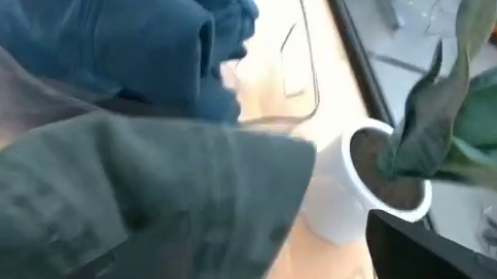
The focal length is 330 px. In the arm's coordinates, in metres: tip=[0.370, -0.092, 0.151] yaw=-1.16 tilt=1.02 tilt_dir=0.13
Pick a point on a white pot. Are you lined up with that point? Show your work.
White pot: at (351, 189)
Spot straight below the gripper: (255, 240)
Gap right in the image ≈ 0.110 m
Gap up in the image ≈ 0.080 m
Image right, in the arm's axes = (cos(yaw), sin(yaw)) = (cos(-1.16), sin(-1.16)) = (0.399, -0.917)
Image up, in the arm's axes = (-sin(yaw), cos(yaw)) = (0.917, 0.399)
Move = gap right × image right + gap up × image up = 0.110 × (0.399, -0.917) + 0.080 × (0.917, 0.399) = (0.117, -0.069) m
New position = tip + move = (0.370, -0.092) + (0.117, -0.069) = (0.487, -0.161) m
Length of the move = √(0.117² + (-0.069)²) = 0.136 m
Lined up (within 0.02 m)? 0.136 ≥ 0.02, so no
